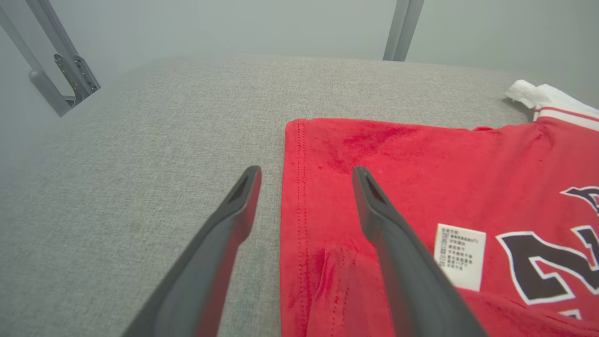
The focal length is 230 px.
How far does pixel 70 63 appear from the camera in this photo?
0.703 m

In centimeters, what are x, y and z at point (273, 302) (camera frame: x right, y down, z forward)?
(-1.6, 8.2, 12.8)

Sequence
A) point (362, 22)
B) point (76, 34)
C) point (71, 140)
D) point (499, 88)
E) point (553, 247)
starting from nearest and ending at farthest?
point (553, 247), point (71, 140), point (499, 88), point (362, 22), point (76, 34)

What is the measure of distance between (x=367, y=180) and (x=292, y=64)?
294 millimetres

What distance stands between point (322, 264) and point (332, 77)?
0.809 feet

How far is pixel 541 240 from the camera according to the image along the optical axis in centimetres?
14.8

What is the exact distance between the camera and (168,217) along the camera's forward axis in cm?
16.0

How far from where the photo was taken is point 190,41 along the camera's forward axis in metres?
0.674

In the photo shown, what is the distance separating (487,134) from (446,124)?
1.47 inches

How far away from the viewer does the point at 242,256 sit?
0.143 meters

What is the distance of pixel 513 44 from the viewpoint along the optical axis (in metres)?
0.622

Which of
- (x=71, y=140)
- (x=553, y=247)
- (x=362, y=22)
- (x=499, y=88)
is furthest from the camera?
(x=362, y=22)

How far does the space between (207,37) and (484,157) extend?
735mm

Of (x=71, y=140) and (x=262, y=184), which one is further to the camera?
(x=71, y=140)

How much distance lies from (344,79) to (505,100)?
0.199 m

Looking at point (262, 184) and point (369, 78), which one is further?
point (369, 78)

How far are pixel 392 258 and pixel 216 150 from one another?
175mm

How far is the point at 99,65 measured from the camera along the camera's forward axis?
2.445 feet

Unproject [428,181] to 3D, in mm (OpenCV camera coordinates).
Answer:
(100, 18, 177)

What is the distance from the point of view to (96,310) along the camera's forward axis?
0.402 ft

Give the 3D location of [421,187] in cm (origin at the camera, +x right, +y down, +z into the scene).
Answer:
(9.3, 2.2, 17.4)

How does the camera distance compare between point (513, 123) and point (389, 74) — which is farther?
point (389, 74)

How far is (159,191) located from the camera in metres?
0.174
